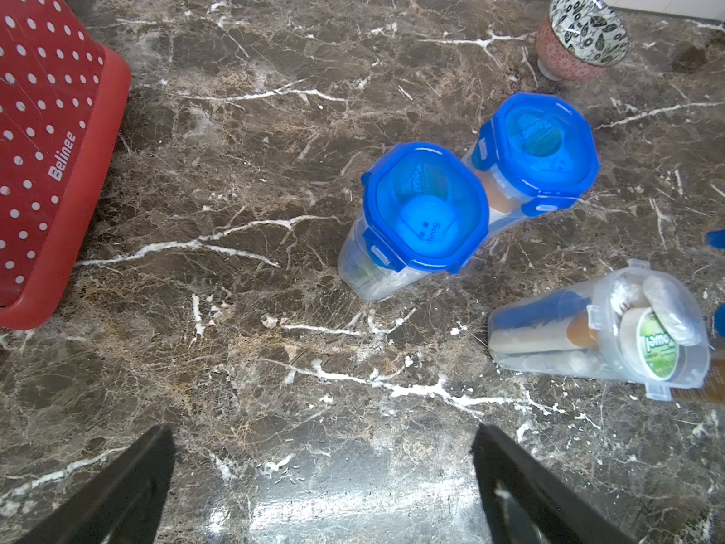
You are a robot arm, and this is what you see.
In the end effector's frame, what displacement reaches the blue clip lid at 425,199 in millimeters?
67 mm right / 38 mm up / 134 mm forward
